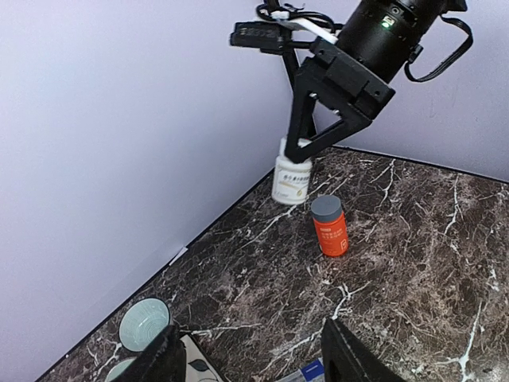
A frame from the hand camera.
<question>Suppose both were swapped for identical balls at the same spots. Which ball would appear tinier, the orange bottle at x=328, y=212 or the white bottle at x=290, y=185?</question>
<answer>The orange bottle</answer>
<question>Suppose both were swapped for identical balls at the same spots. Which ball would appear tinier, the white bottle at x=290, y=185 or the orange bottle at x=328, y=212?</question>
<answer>The orange bottle</answer>
